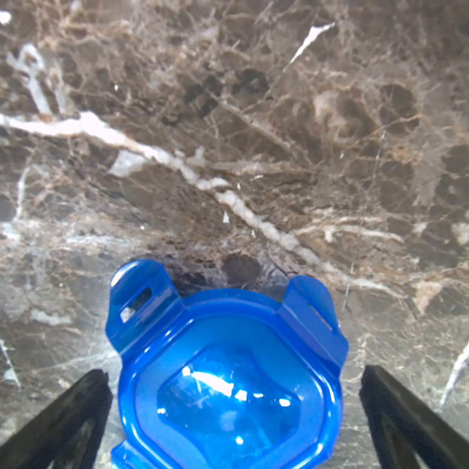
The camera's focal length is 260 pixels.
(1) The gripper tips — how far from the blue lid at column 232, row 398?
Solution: 0.2 in
